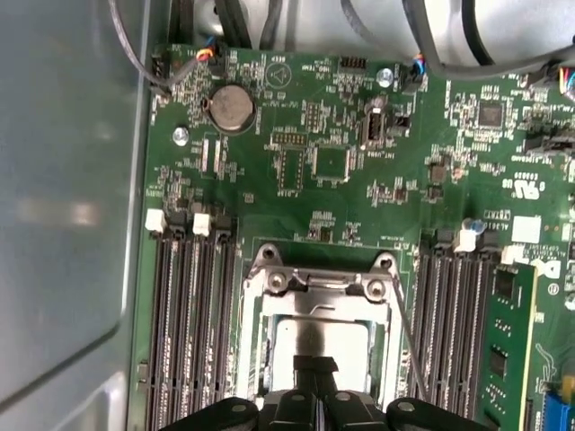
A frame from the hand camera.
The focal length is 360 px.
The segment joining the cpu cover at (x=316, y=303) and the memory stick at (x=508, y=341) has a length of 8 cm.
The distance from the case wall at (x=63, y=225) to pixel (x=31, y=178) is 2 cm.
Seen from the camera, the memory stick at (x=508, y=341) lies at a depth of 15 cm.
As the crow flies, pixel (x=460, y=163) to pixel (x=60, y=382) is 19 cm.
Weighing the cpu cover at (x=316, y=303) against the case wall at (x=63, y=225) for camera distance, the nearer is the case wall.
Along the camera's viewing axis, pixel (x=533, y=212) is 17 cm out.
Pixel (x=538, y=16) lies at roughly 18 cm from the camera.
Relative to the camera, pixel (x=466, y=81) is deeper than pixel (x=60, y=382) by 5 cm.
